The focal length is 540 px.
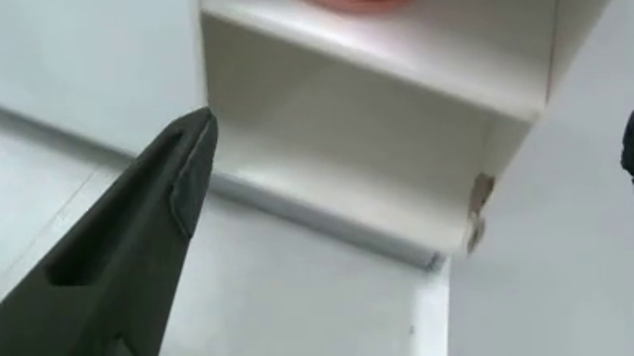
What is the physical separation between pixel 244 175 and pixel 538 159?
437 millimetres

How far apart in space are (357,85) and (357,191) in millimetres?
193

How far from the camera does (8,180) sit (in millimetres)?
883

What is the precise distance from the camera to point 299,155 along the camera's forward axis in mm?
802

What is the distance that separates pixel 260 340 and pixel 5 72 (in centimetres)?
50.7

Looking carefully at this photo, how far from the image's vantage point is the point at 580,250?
0.379m

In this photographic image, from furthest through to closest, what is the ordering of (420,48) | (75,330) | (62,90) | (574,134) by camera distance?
(62,90)
(420,48)
(574,134)
(75,330)

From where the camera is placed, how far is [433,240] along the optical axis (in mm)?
745

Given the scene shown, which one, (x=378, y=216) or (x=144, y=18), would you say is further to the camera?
(x=378, y=216)

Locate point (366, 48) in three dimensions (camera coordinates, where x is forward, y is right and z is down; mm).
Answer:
(537, 52, -135)

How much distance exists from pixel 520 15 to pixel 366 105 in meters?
0.316

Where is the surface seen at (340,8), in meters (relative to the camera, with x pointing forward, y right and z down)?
(0.562, 0.026, -0.184)

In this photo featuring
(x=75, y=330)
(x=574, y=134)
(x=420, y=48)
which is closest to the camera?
(x=75, y=330)

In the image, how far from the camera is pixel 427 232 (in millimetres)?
749

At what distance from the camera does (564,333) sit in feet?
1.253

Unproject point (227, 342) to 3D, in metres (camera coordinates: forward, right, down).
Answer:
(0.773, -0.121, 0.229)

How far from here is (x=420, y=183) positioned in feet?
2.562

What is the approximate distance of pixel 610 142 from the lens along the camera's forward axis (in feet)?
1.175

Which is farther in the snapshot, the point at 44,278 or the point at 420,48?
the point at 420,48

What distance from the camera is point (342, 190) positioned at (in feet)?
2.555

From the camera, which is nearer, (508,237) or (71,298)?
(71,298)

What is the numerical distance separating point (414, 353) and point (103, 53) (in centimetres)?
58.2

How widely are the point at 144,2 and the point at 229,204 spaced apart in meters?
0.396
